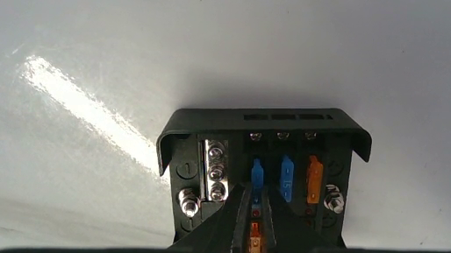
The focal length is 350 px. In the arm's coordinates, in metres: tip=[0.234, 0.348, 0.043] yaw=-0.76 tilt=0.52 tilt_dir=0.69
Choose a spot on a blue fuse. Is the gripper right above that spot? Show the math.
Blue fuse: at (288, 166)
Going straight down, the gripper lands at: (247, 162)
Offset right in the image: about 0.016 m
Offset up in the image: about 0.012 m
Image right, in the arm's axes = (cos(yaw), sin(yaw)) = (cos(-0.76), sin(-0.76)) = (0.725, -0.689)
Image up, in the arm's axes = (-sin(yaw), cos(yaw)) = (0.689, 0.725)
Move = offset right * image right + offset up * image up = 0.016 * (0.725, -0.689) + 0.012 * (0.689, 0.725) = (0.020, -0.002) m
Goal = tip + move = (0.234, 0.348) + (0.020, -0.002) = (0.254, 0.346) m
Distance to move = sqrt(0.020^2 + (-0.002)^2) = 0.02010 m
Lined up (within 0.02 m)? 0.02010 >= 0.02, so no
